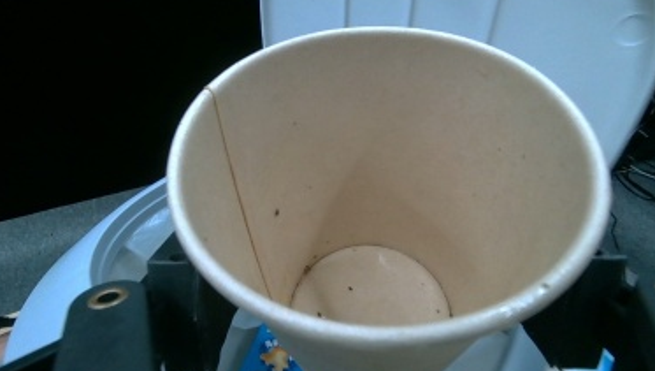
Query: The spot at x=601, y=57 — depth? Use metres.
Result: 0.109 metres.
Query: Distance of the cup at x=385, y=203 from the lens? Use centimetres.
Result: 14.0 centimetres.
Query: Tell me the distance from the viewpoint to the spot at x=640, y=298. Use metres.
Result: 0.061 metres.
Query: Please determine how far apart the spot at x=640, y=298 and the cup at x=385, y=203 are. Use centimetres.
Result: 8.5 centimetres.
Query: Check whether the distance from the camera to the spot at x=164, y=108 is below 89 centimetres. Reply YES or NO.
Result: NO.
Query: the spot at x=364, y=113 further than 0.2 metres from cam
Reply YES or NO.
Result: NO.
